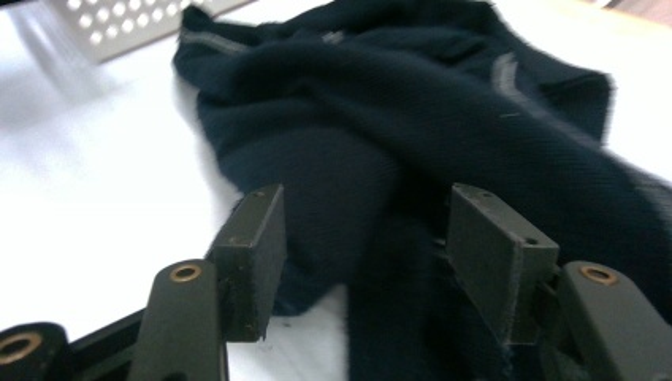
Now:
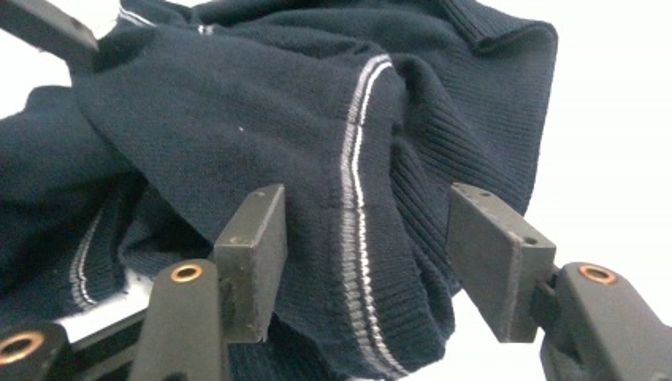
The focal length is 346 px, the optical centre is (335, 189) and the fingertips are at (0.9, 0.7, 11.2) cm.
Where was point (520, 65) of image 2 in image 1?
[575, 115]
